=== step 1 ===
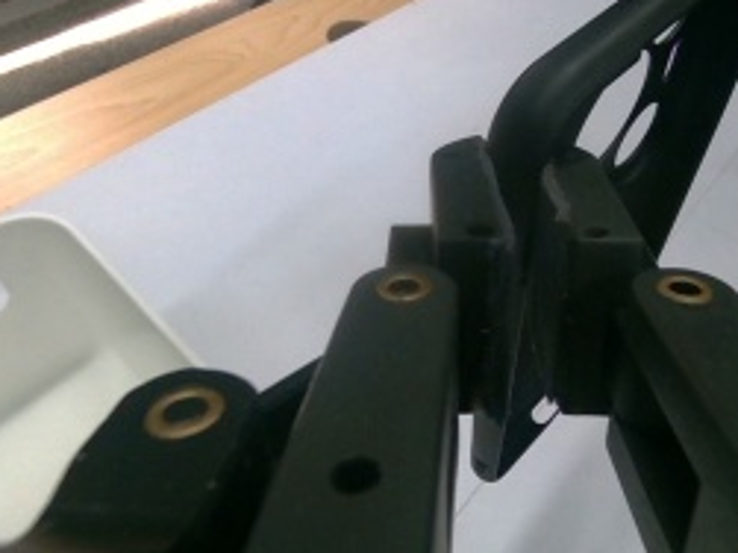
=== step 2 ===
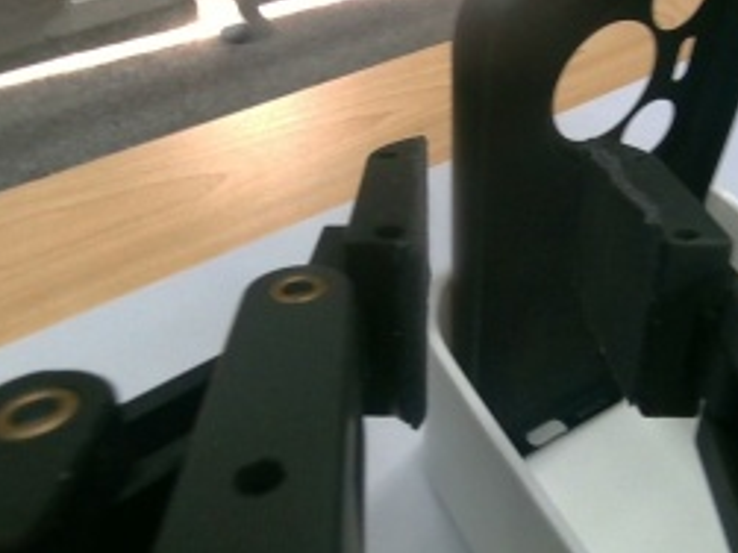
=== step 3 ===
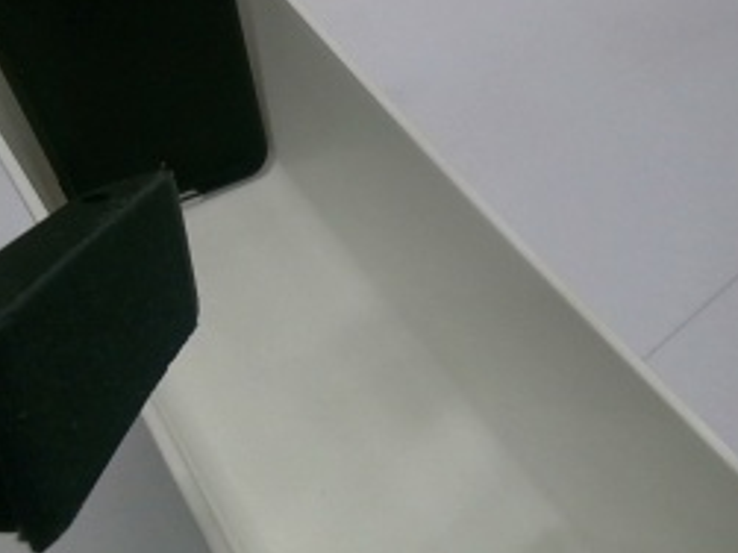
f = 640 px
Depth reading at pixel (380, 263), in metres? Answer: Maybe 0.240 m.
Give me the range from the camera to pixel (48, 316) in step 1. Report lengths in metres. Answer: 0.308 m.
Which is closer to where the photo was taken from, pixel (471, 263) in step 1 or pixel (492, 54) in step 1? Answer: Pixel (471, 263) in step 1 is closest.
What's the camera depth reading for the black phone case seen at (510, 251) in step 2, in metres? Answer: Approximately 0.147 m.
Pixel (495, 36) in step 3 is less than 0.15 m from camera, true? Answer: no
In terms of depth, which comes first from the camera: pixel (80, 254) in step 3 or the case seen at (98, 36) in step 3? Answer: Pixel (80, 254) in step 3, by the look of it.
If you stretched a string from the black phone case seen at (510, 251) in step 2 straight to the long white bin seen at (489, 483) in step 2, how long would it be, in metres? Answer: approx 0.053 m
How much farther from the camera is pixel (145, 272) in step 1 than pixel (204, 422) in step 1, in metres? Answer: I'd say 0.307 m.
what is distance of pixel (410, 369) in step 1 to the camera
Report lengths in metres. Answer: 0.067 m or so.
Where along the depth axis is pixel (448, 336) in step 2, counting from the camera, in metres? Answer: The camera is 0.153 m from pixel (448, 336) in step 2.
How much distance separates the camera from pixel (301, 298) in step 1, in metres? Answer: It's 0.365 m away.
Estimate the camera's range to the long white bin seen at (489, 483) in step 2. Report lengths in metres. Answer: Maybe 0.142 m.
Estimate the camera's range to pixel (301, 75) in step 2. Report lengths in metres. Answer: About 1.351 m from the camera.
